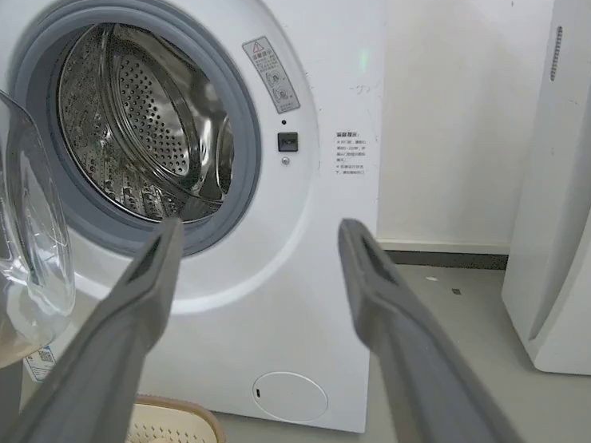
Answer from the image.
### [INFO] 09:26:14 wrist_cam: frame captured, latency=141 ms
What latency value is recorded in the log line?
141 ms

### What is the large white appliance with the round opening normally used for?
Washing clothes

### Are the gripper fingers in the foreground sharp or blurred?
Blurred

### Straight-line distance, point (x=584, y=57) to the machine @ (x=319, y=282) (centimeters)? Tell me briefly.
About 46.5 cm apart.

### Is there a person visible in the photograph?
No, there is no person visible in the photograph.

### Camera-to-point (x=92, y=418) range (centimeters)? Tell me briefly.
About 5.8 cm from the camera.

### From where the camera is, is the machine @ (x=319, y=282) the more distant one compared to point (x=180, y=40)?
yep

